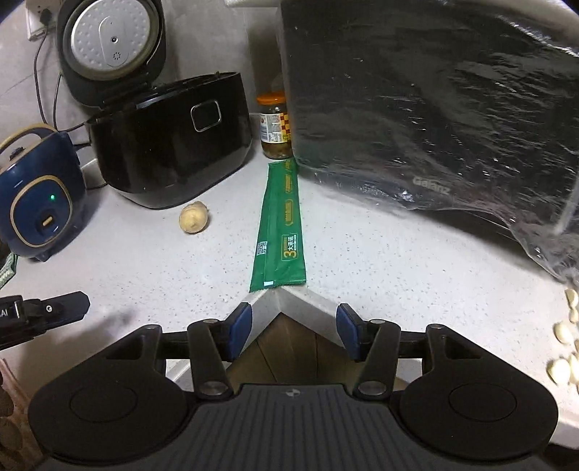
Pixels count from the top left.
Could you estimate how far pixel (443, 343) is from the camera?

7.3 cm

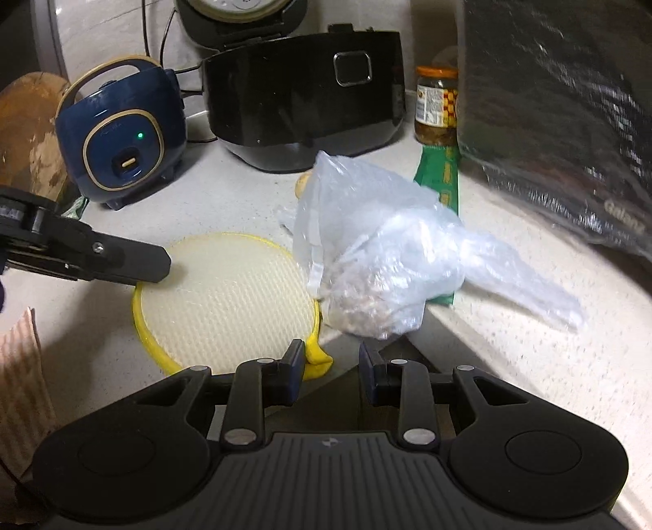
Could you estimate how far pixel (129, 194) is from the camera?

37.8 cm

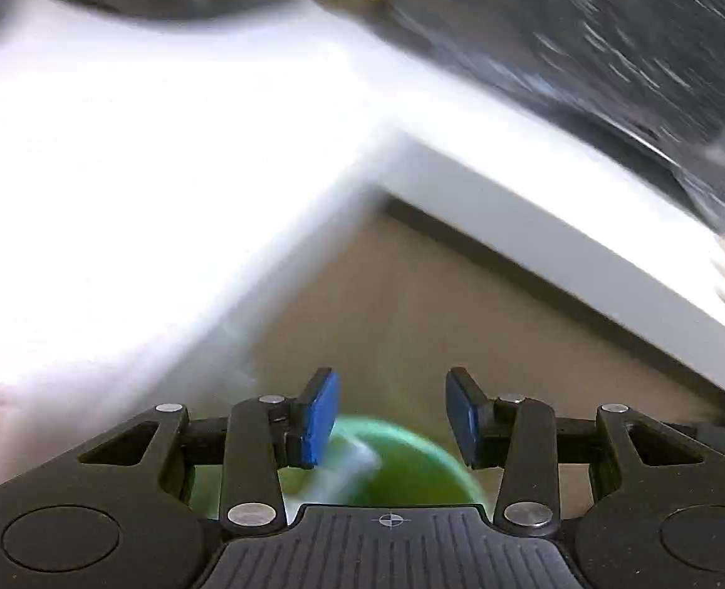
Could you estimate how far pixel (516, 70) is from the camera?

39.0 cm

